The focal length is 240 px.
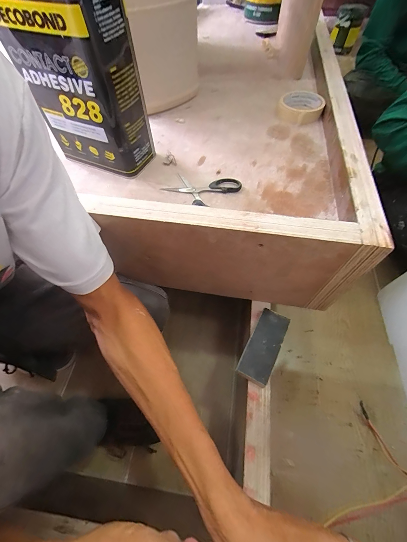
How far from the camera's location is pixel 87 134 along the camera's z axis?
14.87 inches

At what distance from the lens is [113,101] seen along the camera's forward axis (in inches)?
12.89

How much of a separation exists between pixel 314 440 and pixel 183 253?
0.505 metres

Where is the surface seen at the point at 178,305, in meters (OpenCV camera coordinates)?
(-0.074, 0.104, 0.716)

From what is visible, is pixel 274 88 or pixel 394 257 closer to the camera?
pixel 274 88

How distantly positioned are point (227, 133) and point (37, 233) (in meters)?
0.422

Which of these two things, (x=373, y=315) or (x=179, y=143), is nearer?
(x=179, y=143)

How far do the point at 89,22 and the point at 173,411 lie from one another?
1.410ft

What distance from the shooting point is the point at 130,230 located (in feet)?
1.137

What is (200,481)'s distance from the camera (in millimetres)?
209

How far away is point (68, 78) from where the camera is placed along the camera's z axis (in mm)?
312

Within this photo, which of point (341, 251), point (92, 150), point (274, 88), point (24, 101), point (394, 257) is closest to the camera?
point (24, 101)

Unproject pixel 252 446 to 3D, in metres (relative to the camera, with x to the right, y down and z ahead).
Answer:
(0.072, 0.256, 0.345)

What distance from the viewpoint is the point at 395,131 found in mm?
599

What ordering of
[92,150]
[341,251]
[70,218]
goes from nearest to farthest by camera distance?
[70,218]
[341,251]
[92,150]

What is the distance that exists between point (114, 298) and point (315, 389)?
533 millimetres

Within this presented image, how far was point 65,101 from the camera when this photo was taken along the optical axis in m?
0.344

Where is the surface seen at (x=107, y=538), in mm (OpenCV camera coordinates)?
(-70, 195, 172)

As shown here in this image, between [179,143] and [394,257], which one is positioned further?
[394,257]

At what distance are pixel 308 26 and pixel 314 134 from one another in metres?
0.321

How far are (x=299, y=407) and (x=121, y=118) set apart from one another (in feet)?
2.206

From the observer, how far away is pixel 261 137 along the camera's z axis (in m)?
0.481

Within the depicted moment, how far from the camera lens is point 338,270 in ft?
1.123
